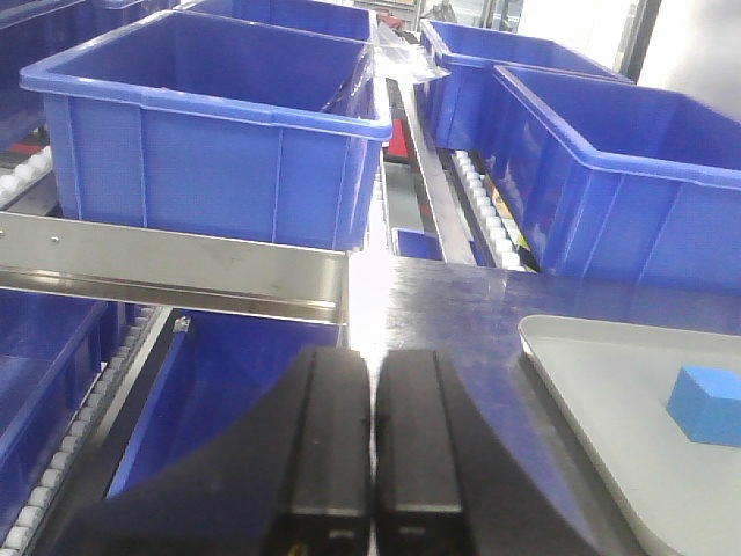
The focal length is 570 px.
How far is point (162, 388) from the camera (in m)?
0.94
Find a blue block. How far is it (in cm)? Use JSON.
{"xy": [705, 404], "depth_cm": 35.3}
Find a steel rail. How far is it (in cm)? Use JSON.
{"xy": [175, 271], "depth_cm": 62.9}
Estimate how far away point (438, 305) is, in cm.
51.1
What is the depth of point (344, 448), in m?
0.08
